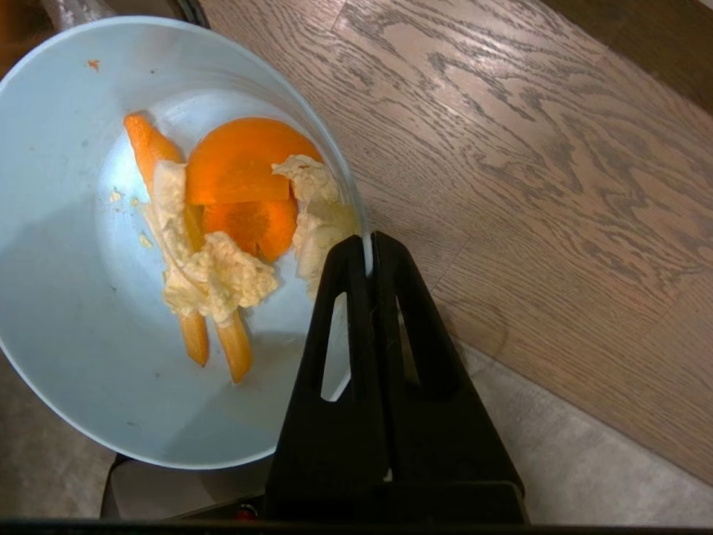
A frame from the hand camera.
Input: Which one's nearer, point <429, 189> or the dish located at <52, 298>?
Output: the dish located at <52, 298>
